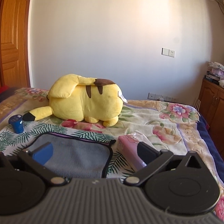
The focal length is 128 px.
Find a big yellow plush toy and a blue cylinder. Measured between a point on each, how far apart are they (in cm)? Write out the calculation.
Big yellow plush toy: at (84, 103), depth ≈ 61.3 cm
Blue cylinder: at (16, 124), depth ≈ 46.8 cm
Gap in the image plane ≈ 30.0 cm
Depth gap = 61.3 - 46.8 = 14.5 cm
Total distance = sqrt(gap in the image plane^2 + depth gap^2) = sqrt(30.0^2 + 14.5^2) = 33.3 cm
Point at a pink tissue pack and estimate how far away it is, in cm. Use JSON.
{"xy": [131, 148], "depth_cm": 38.6}
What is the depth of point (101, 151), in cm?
43.3
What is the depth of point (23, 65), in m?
1.568
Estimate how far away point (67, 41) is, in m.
1.447
